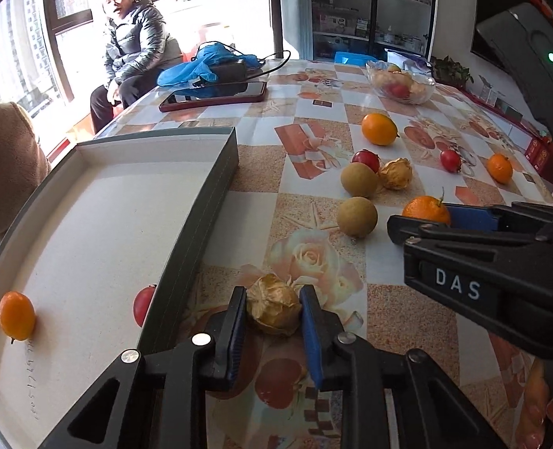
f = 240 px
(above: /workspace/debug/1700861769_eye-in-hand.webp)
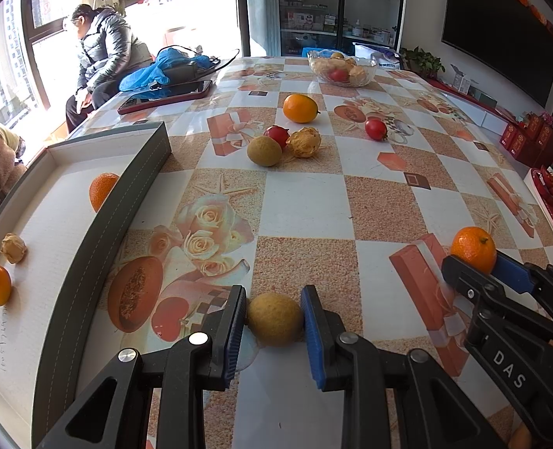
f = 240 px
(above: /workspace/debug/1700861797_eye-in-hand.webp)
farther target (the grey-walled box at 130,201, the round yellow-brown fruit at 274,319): the grey-walled box
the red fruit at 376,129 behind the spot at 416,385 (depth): 17.0 centimeters
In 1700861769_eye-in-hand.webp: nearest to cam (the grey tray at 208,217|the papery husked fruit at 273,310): the papery husked fruit
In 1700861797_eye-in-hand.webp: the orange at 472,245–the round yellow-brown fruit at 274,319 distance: 12.9 centimeters
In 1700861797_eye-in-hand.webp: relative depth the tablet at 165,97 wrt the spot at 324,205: 14.3 centimeters
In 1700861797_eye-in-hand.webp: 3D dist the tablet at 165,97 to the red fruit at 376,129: 31.1 centimeters
